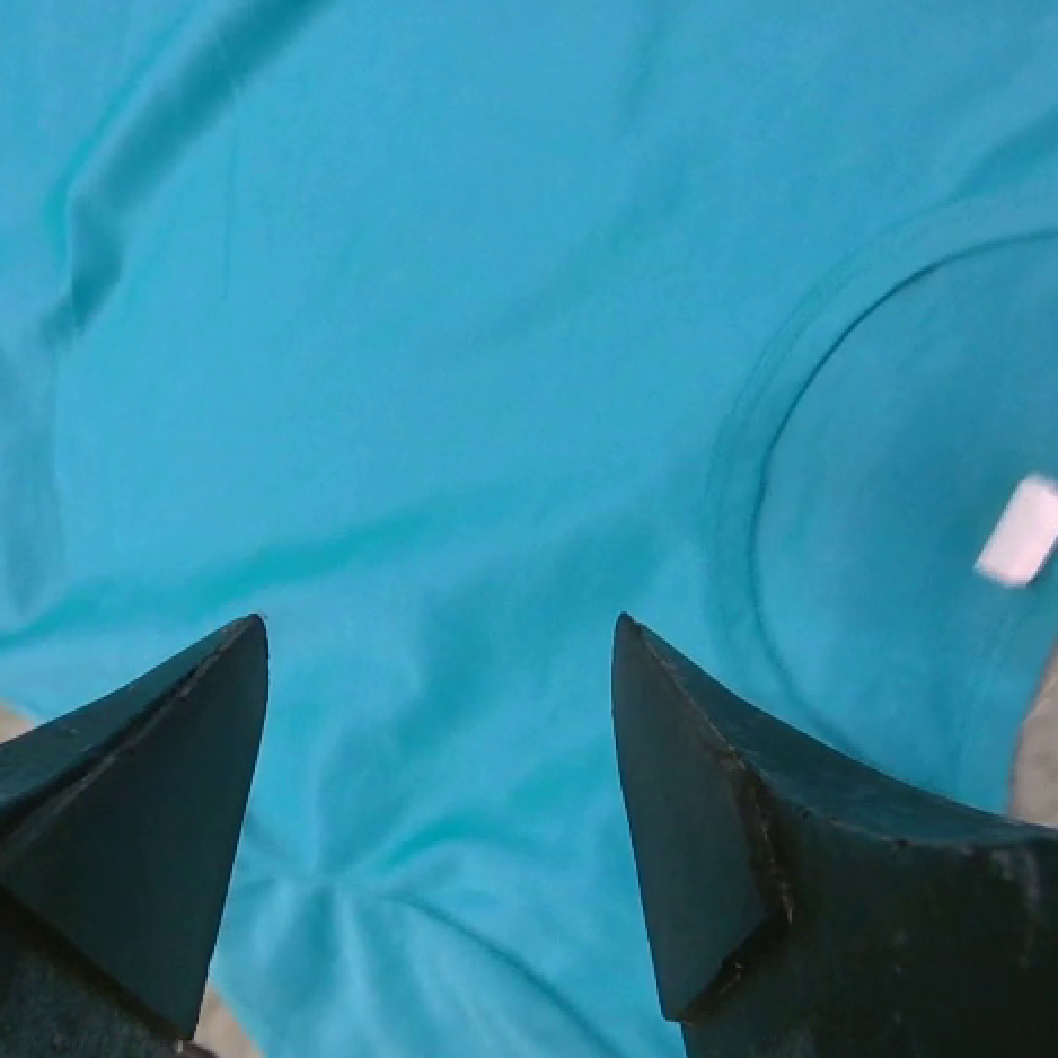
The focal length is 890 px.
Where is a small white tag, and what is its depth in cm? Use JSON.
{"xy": [1038, 513], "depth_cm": 22.7}
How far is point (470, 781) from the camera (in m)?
0.302
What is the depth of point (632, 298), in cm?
27.1
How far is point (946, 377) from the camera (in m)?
0.239
